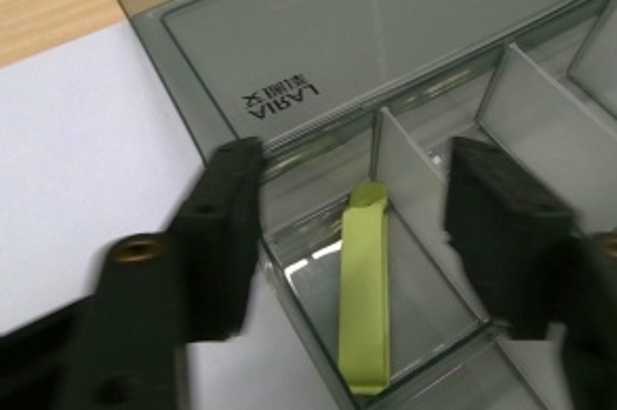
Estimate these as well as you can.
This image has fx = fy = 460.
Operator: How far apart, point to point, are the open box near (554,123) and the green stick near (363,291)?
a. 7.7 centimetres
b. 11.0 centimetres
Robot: a. 7.7 centimetres
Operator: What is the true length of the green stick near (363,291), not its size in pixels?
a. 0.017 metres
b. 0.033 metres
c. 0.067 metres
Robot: c. 0.067 metres
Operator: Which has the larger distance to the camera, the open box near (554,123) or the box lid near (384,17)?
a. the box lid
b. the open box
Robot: a. the box lid
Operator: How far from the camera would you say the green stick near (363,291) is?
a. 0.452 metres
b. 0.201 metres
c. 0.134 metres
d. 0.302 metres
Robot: c. 0.134 metres
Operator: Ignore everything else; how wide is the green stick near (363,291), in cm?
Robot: 1.4 centimetres.
